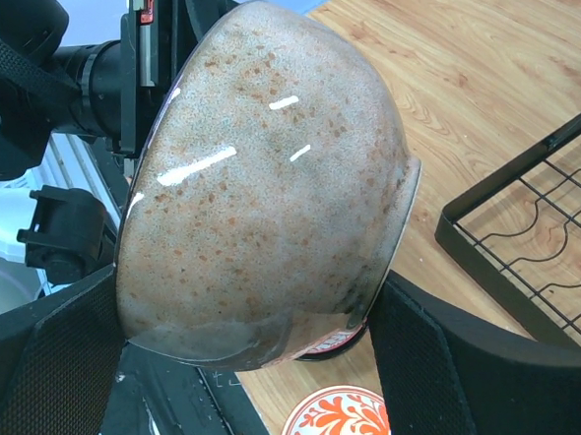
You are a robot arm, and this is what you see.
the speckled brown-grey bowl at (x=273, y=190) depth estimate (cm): 9.9
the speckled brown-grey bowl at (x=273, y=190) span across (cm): 7.0
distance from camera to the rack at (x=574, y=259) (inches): 16.8
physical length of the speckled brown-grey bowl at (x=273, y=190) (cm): 9.9
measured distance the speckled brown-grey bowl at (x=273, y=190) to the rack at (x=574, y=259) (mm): 457
